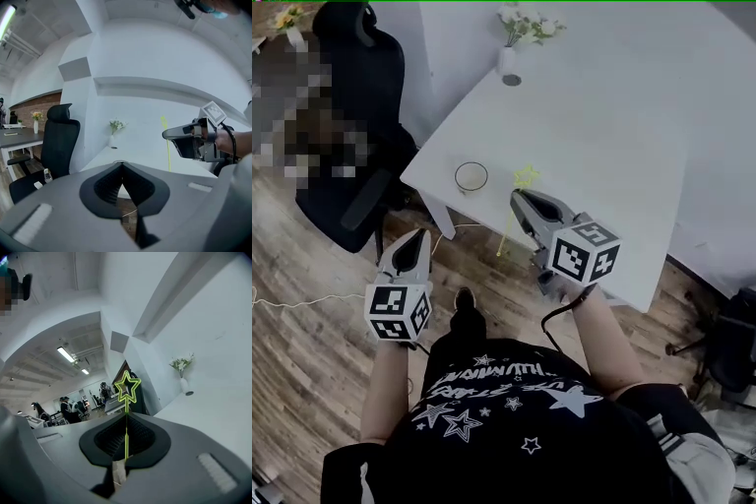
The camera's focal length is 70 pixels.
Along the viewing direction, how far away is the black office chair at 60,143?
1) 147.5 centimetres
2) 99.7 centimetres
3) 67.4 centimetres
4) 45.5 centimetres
4) 45.5 centimetres
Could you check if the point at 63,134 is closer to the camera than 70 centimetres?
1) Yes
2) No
1) Yes
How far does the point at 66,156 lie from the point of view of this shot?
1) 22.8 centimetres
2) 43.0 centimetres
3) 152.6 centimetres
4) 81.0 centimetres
2) 43.0 centimetres
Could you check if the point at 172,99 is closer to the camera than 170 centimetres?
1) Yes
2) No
1) Yes
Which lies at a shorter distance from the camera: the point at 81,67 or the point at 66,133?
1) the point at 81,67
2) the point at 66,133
2) the point at 66,133
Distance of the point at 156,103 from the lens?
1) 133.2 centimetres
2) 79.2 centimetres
2) 79.2 centimetres
